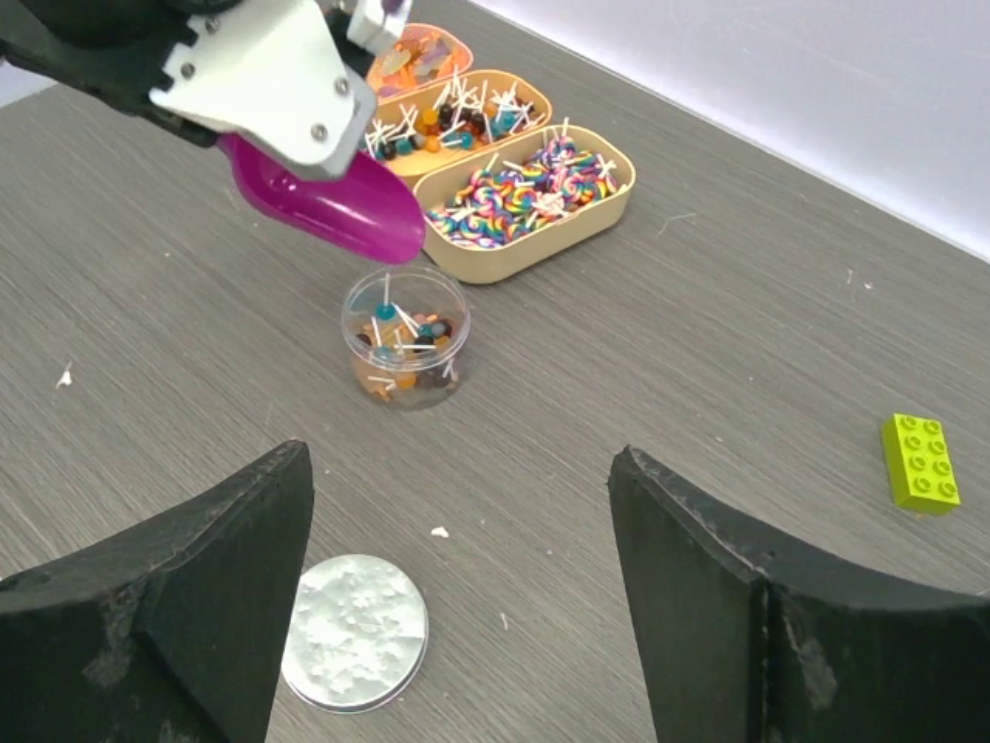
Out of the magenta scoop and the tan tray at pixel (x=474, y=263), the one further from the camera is the tan tray.
